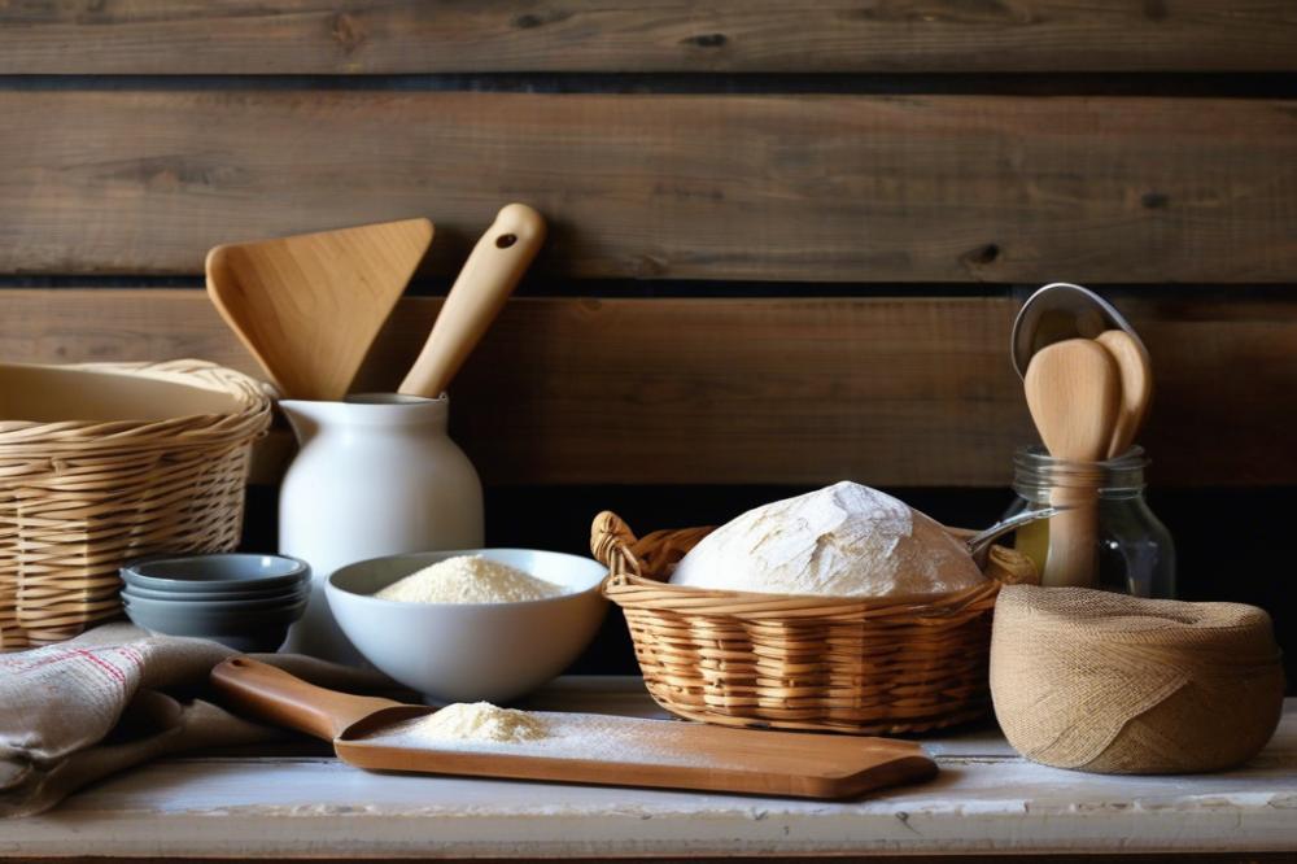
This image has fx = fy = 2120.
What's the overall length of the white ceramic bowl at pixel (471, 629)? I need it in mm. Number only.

158

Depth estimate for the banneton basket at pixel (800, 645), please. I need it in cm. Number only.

121.1

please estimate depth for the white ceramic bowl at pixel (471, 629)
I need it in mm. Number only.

1258

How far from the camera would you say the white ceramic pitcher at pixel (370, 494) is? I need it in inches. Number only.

55.2

